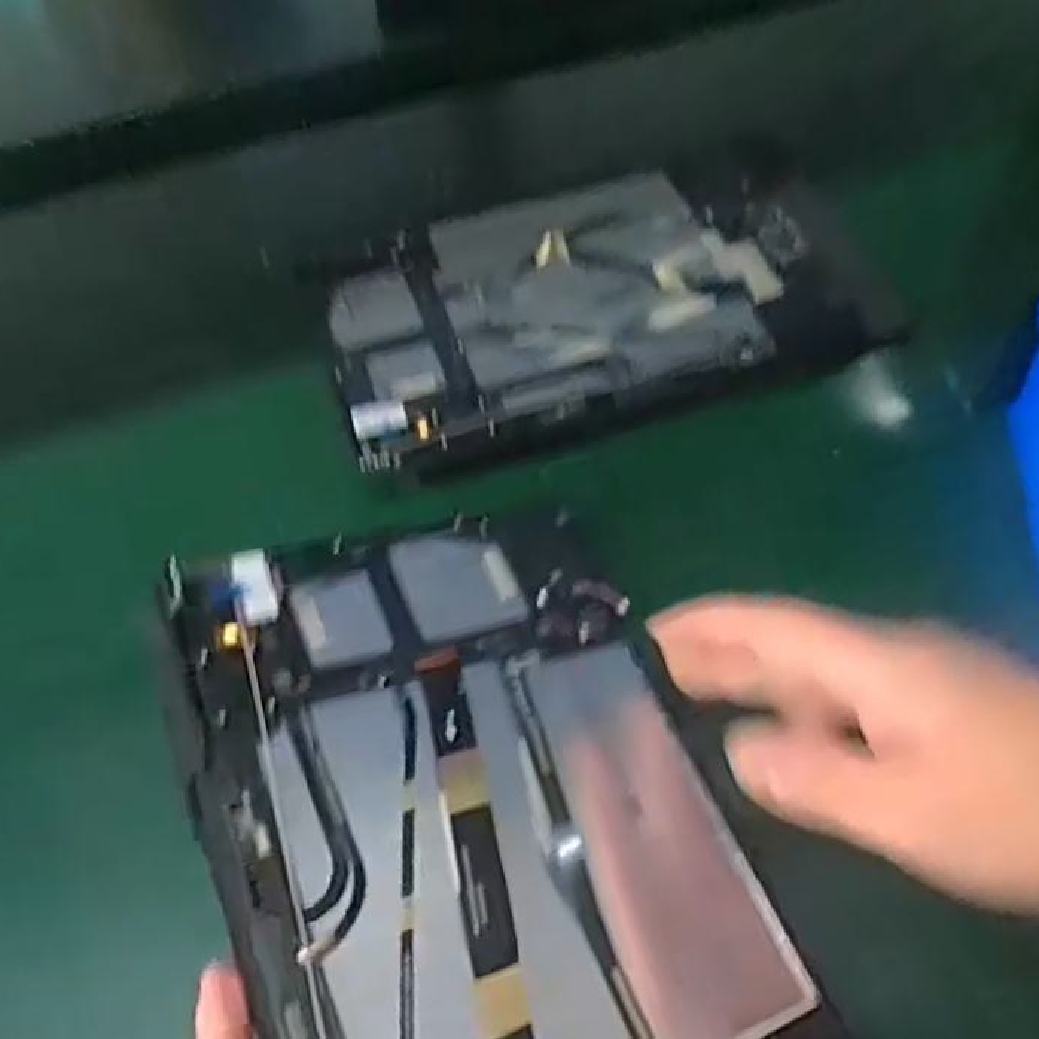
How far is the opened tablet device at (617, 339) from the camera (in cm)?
47.9
